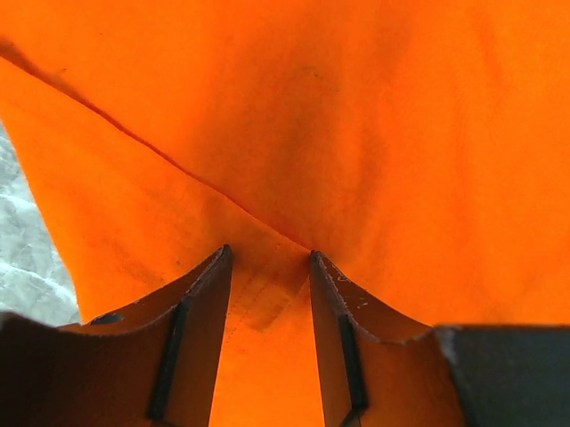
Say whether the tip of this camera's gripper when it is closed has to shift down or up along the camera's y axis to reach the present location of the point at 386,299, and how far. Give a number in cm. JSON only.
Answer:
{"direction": "down", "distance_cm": 2.2}

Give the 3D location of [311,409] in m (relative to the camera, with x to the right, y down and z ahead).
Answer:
(0.015, 0.104, 0.185)

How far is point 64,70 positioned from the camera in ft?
0.417

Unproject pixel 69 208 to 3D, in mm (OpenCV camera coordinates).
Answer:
(-88, -3, 142)

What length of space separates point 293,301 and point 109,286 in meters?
0.083

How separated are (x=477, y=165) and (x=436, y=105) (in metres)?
0.032

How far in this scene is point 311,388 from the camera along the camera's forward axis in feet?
0.593

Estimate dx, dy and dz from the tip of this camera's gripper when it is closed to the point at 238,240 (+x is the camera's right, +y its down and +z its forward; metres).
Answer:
(-0.014, -0.007, 0.002)

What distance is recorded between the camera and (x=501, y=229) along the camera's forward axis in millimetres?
156

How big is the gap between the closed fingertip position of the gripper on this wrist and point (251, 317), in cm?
3.5

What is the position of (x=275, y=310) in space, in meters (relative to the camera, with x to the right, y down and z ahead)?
(-0.004, 0.044, 0.164)

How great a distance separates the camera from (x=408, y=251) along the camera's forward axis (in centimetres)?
15.8

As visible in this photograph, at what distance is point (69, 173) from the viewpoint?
13.8 cm

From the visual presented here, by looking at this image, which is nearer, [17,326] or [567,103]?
[17,326]

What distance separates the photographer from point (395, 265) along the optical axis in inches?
6.29

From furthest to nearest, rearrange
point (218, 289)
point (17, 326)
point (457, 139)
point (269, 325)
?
point (269, 325), point (457, 139), point (218, 289), point (17, 326)

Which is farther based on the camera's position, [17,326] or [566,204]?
[566,204]

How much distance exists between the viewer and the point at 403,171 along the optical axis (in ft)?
0.476

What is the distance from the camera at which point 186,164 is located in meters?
0.140

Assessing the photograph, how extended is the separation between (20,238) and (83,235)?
2.9 cm

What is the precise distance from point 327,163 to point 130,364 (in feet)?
0.354

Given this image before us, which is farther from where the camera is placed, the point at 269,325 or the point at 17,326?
the point at 269,325

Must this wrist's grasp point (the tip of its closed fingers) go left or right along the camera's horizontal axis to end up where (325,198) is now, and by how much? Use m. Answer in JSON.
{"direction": "right", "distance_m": 0.024}

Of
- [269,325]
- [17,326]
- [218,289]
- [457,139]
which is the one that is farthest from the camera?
[269,325]

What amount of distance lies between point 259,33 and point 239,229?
77 mm

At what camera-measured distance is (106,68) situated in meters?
0.128
